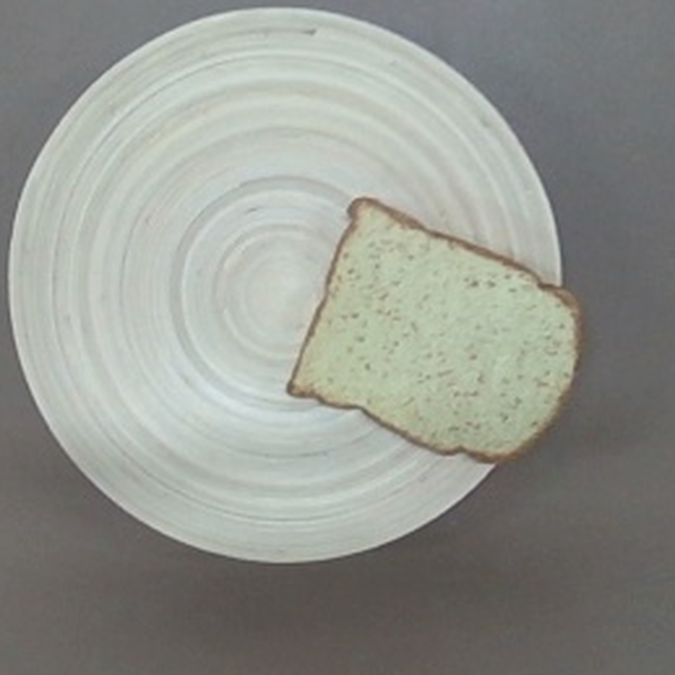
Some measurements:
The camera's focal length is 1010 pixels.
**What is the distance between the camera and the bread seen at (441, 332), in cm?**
53.5 centimeters or so.

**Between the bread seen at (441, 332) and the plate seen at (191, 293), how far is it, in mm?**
Approximately 144 millimeters.

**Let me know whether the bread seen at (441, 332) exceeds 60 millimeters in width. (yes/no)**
yes

